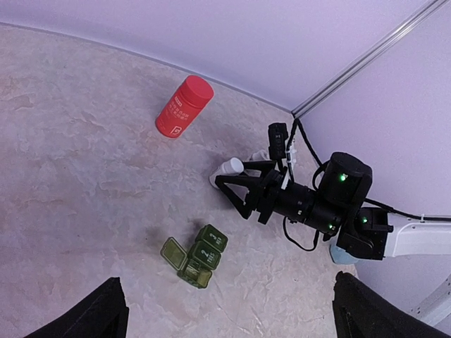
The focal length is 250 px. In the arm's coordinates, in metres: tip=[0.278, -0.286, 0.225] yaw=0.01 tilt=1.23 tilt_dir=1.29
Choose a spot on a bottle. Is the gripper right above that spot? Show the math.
Bottle: pixel (190, 98)
Spot straight below the gripper: (109, 310)
Offset right in the picture: about 0.028 m
Offset up in the picture: about 0.288 m
Picture right, in the arm's axes = (cos(yaw), sin(yaw)) = (cos(0.01), sin(0.01)) = (1.000, 0.010)
Picture up, in the arm's axes = (-sin(yaw), cos(yaw)) = (-0.010, 1.000)
Move = offset right * picture right + offset up * picture up = 0.028 * (1.000, 0.010) + 0.288 * (-0.010, 1.000) = (0.025, 0.288) m
Goal = tip + move = (0.278, -0.286) + (0.025, 0.288) = (0.303, 0.002) m
Distance to move = sqrt(0.025^2 + 0.288^2) = 0.289 m
Lined up (within 0.02 m)? 0.289 >= 0.02, so no
